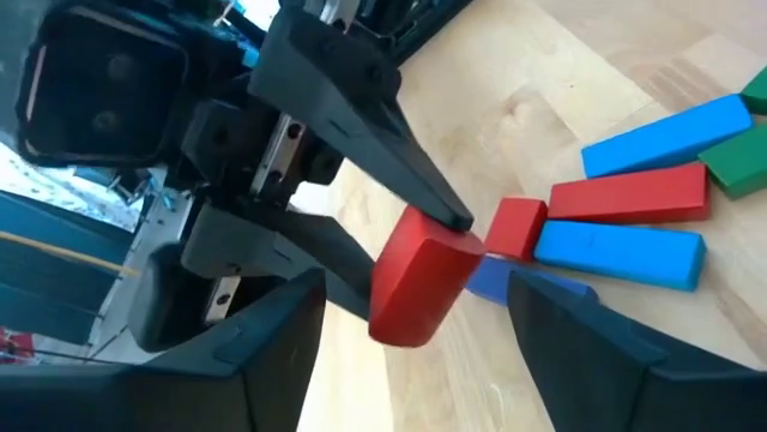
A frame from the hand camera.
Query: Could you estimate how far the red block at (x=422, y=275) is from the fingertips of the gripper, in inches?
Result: 0.7 inches
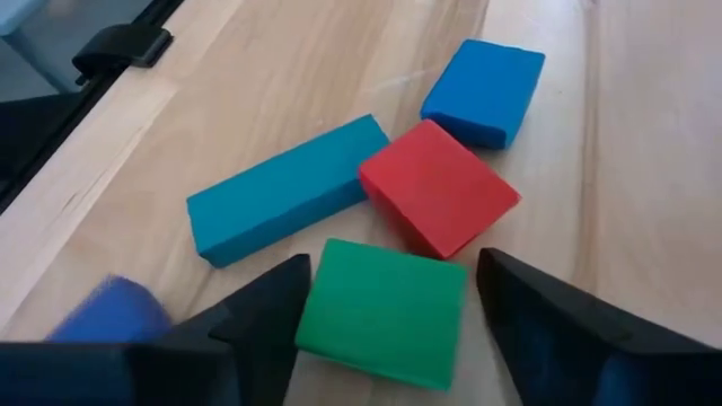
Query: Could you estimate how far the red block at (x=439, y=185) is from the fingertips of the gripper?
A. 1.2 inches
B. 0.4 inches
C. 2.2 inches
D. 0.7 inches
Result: A
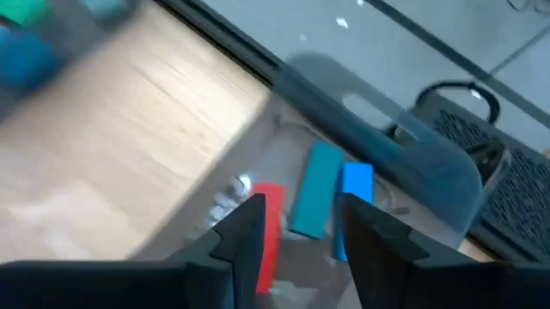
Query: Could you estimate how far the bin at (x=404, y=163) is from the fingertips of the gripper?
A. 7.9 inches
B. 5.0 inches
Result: B
